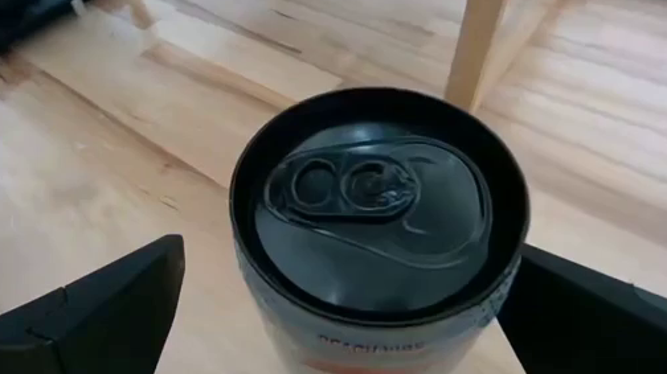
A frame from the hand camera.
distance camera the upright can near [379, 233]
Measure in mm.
I'd say 87 millimeters.

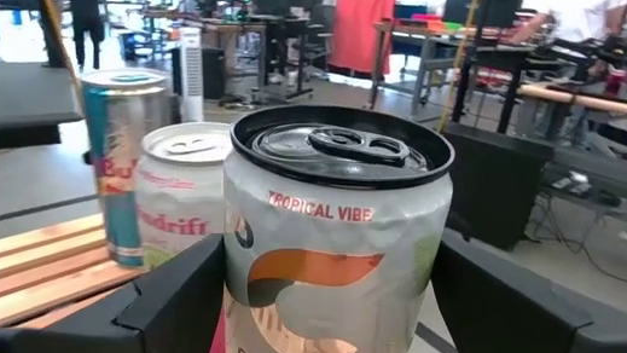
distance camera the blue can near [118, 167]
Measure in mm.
I'd say 247 millimeters.

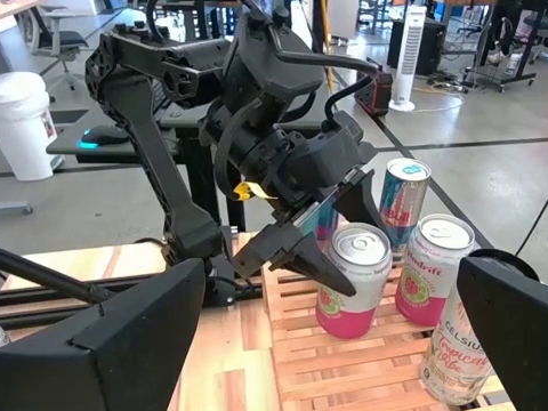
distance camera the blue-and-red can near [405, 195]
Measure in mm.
I'd say 431 millimeters.

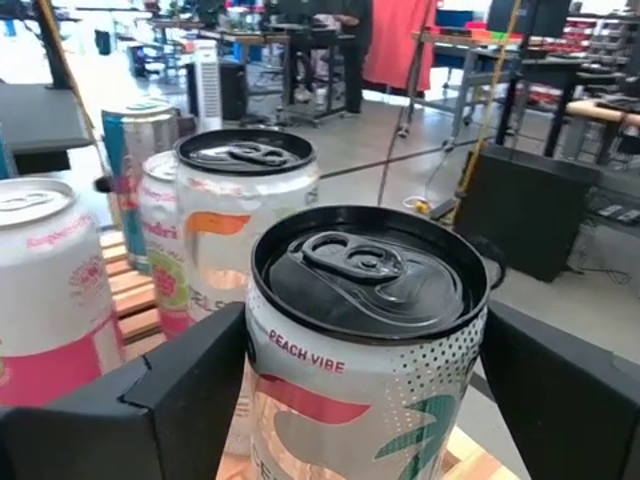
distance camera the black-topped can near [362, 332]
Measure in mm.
I'd say 78 millimeters.

